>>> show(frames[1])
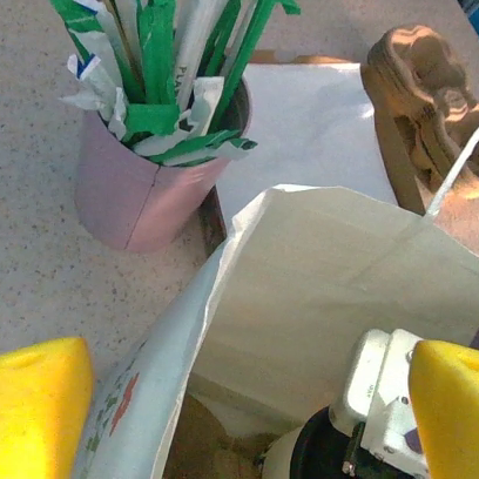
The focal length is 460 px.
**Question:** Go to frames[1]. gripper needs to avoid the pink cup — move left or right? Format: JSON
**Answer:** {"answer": "right"}

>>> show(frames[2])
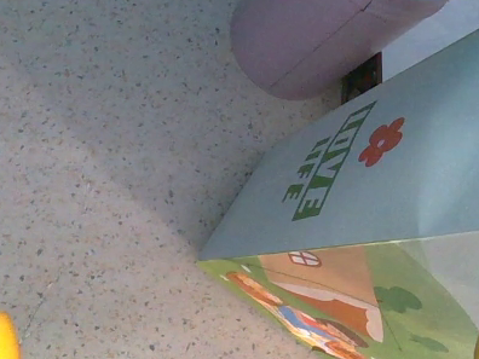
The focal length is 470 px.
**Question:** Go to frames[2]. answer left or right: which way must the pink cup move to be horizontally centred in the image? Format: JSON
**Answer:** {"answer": "left"}

